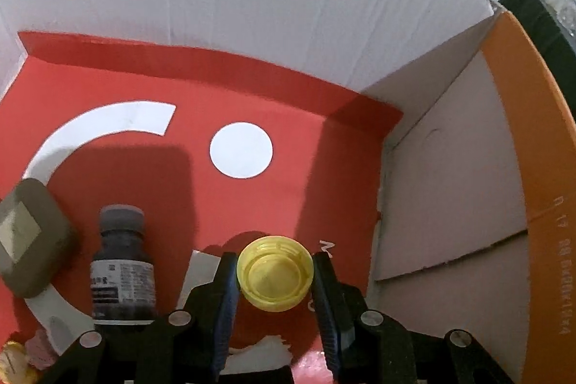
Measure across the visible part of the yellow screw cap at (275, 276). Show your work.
Real size ≈ 3.0 cm
Edges: (275, 235), (275, 312)
Size in pixels = 312 - 235 = 77 px
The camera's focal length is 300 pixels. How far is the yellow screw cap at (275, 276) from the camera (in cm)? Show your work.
Distance = focal length * real size / size in pixels = 300 * 3.0 / 77 = 11.7 cm
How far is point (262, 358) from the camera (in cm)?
9.8
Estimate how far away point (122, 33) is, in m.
0.135
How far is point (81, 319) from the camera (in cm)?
10.6
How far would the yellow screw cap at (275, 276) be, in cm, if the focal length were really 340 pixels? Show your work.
Distance = focal length * real size / size in pixels = 340 * 3.0 / 77 = 13.2 cm
